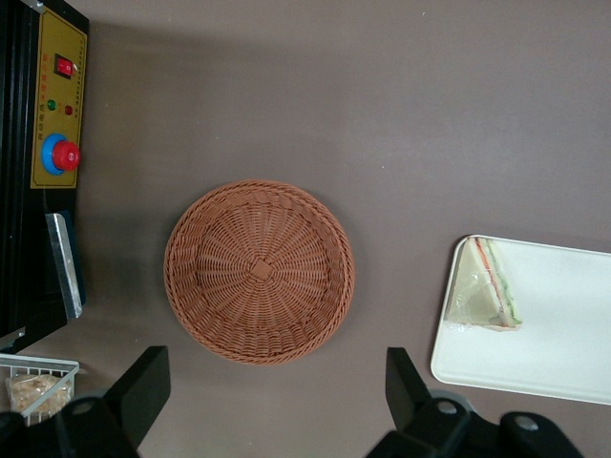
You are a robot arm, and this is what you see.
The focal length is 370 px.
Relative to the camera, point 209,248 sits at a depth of 60.6cm.
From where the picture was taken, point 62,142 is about 52.0cm away.
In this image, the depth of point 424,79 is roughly 56.9cm.
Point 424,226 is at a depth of 60.6cm.
